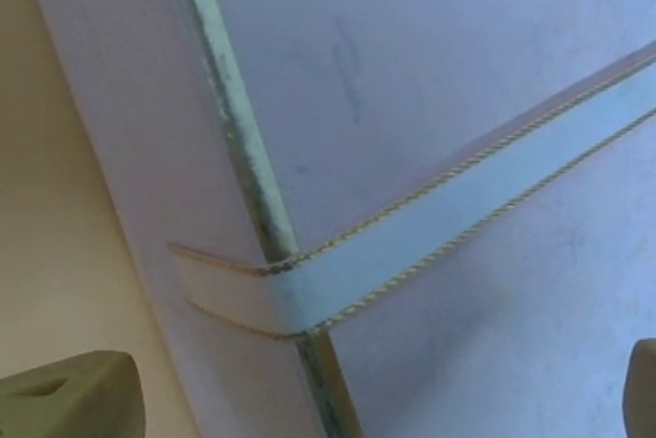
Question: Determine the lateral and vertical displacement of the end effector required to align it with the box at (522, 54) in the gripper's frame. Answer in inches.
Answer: 0.8 in right and 1.4 in up

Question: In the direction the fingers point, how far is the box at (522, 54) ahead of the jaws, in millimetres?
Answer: 27 mm

